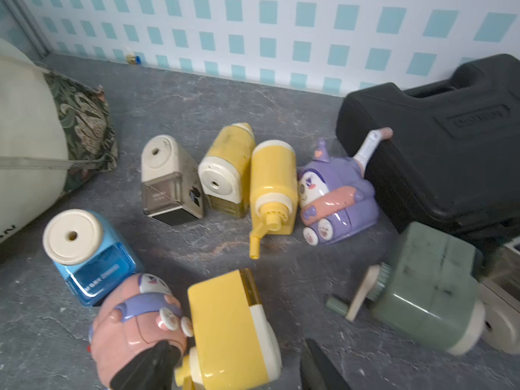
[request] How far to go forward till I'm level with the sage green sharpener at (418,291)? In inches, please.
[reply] 3.3 in.
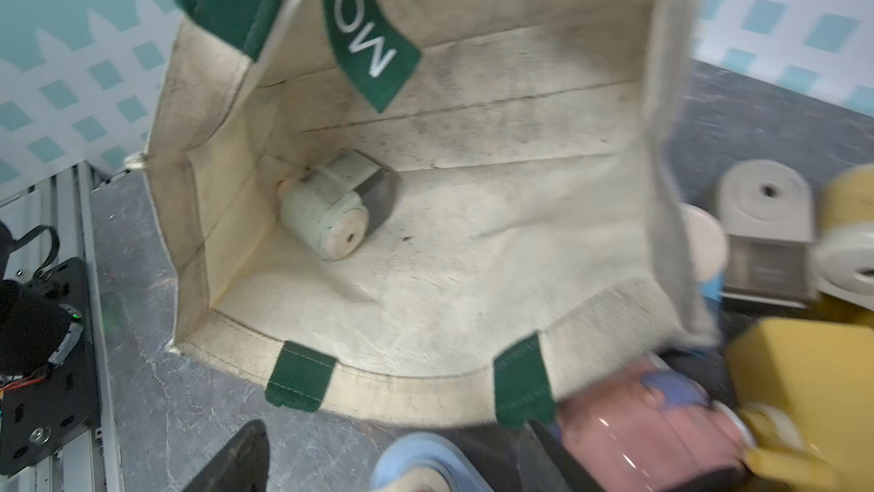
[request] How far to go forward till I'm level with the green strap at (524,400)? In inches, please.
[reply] 2.6 in.
